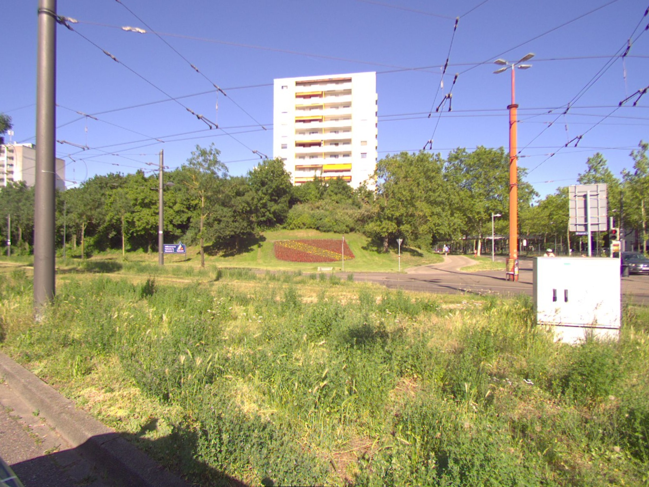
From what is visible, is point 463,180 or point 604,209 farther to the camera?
point 463,180

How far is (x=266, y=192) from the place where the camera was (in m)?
52.2

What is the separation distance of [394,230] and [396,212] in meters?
1.97

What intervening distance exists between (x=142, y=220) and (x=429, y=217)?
1379 inches

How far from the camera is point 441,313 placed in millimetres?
9572

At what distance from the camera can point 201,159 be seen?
24.7 meters

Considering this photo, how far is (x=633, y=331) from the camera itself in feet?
21.5

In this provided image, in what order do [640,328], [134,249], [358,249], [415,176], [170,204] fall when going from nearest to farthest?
[640,328], [415,176], [358,249], [170,204], [134,249]

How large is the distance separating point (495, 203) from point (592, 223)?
40737 millimetres

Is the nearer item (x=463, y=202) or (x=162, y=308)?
(x=162, y=308)

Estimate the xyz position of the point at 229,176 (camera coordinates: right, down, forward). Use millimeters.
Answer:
(-6215, -4247, 26117)

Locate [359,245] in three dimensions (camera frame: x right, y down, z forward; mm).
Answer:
(4196, 242, 50234)

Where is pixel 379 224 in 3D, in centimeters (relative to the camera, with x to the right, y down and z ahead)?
(609, -206, 4621)

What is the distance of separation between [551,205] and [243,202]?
173ft

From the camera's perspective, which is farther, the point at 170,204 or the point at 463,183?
the point at 463,183

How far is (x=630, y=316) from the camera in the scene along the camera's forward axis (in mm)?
6706

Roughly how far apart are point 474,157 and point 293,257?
44977 millimetres

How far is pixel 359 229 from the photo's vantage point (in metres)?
54.3

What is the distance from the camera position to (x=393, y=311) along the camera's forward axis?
9031mm

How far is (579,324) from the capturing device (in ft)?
21.9

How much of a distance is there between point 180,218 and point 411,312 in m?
50.3

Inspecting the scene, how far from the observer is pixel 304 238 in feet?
171

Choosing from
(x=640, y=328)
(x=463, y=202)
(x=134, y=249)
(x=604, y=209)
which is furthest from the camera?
(x=463, y=202)
